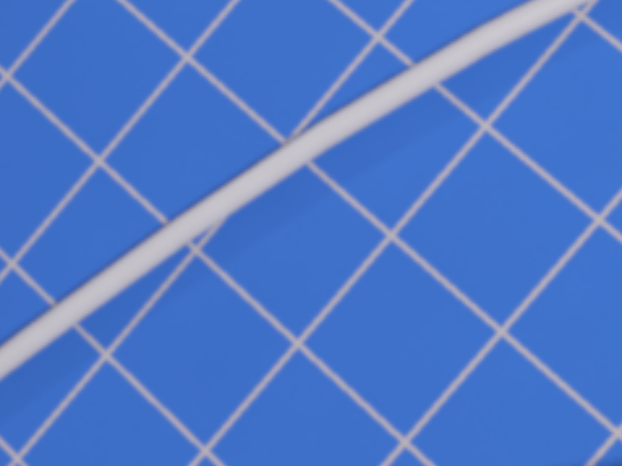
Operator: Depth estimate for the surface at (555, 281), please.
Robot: approx. 13.1 cm
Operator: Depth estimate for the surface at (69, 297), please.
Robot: approx. 14.1 cm
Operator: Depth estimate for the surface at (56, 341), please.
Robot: approx. 14.4 cm
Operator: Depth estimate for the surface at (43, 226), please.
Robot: approx. 14.6 cm
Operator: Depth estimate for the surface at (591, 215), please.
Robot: approx. 13.1 cm
